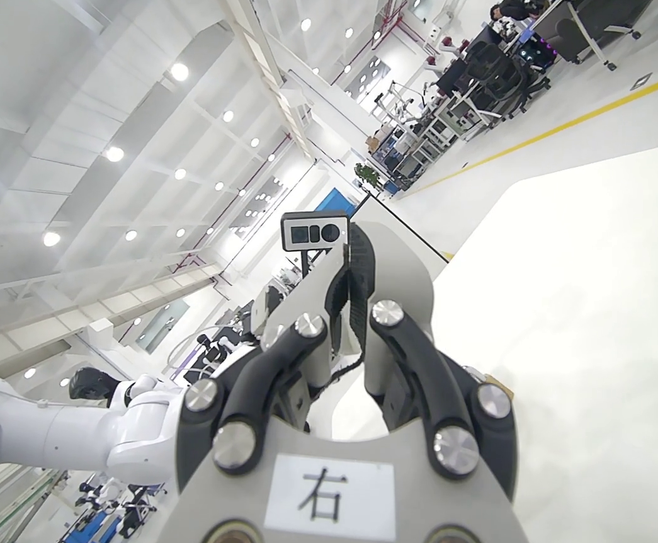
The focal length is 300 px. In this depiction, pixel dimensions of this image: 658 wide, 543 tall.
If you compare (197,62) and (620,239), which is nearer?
(620,239)

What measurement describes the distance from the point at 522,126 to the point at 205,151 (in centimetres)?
466.1

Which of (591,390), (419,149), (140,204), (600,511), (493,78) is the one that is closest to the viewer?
(600,511)

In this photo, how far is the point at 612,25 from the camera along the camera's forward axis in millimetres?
2049

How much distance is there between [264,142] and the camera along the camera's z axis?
6164mm

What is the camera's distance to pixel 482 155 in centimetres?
385.6

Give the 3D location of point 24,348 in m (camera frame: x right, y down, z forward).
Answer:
(-3.988, 1.037, 3.801)

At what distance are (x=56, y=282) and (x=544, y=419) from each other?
5.670 meters

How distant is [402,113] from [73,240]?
5929 millimetres

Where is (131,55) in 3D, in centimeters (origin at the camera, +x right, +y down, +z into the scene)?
(-208.9, -226.8, 284.9)

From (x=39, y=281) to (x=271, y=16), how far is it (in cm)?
487.4

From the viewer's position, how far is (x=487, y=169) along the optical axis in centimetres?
330.8

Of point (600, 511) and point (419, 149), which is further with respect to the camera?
point (419, 149)

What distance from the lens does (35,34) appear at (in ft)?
6.968

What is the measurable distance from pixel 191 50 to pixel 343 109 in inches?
98.99

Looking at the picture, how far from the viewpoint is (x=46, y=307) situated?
4295 millimetres

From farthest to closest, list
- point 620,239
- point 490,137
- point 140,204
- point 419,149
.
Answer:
1. point 419,149
2. point 140,204
3. point 490,137
4. point 620,239

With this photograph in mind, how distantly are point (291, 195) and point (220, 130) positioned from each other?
6.867 feet

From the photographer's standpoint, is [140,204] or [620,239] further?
[140,204]

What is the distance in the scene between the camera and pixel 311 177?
254.12 inches

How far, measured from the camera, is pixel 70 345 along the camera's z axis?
4.612 meters

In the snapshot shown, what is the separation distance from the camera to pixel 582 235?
1.059ft

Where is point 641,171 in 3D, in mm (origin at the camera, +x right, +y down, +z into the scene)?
(347, -109, 295)
